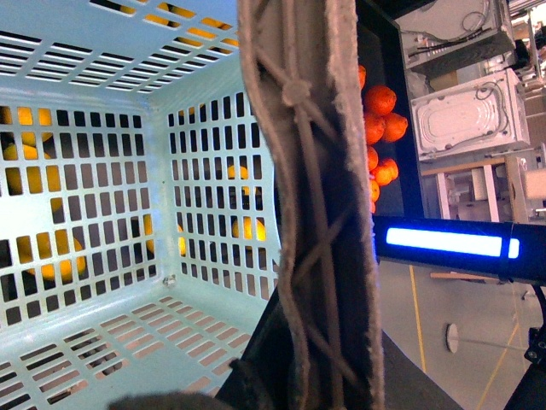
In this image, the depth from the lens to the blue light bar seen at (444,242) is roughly 34.5 cm.
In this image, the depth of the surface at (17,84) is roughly 25.5 cm.
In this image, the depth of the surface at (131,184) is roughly 33.0 cm.
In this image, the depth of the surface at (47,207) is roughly 28.0 cm.
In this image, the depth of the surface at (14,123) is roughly 26.0 cm.
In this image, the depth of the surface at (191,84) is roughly 29.7 cm.
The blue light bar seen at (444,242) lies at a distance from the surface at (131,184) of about 31.7 cm.
